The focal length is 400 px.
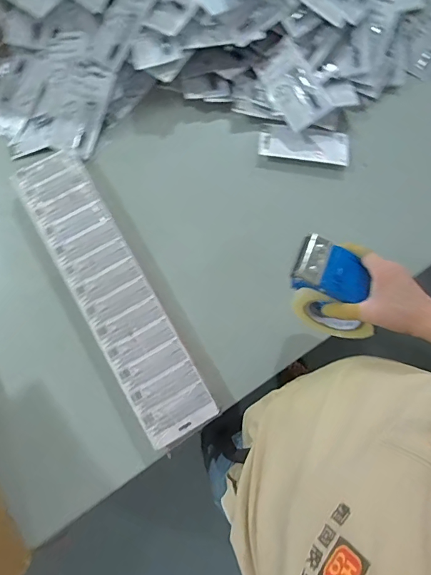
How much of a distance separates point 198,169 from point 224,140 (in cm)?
7.1

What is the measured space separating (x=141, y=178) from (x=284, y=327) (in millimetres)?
374

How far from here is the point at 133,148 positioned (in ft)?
2.402

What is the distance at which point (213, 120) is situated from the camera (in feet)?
2.423

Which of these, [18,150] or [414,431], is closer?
[414,431]

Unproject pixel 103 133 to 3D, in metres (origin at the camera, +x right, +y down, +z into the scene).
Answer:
(-0.207, -0.286, 0.736)

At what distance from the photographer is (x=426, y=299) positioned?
1.548 feet

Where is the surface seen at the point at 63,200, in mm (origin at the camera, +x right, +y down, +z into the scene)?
(-253, -145, 660)

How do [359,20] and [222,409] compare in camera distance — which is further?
[359,20]

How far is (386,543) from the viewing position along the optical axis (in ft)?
0.693

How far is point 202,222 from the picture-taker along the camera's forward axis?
741 mm

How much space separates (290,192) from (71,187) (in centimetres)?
39.2

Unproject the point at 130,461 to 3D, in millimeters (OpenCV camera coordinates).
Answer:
(-134, 275, 630)

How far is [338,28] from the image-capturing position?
2.247 feet

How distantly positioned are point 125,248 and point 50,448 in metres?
0.340

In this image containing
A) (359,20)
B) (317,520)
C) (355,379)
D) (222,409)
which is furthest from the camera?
(359,20)

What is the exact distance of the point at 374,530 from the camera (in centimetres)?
22.2

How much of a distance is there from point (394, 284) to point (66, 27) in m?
0.713

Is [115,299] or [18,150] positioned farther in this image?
[18,150]

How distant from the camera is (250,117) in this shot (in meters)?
0.731

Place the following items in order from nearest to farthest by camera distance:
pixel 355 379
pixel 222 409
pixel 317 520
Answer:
pixel 317 520 → pixel 355 379 → pixel 222 409

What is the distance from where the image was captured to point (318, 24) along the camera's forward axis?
688 millimetres

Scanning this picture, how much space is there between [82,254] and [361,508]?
1.769 feet
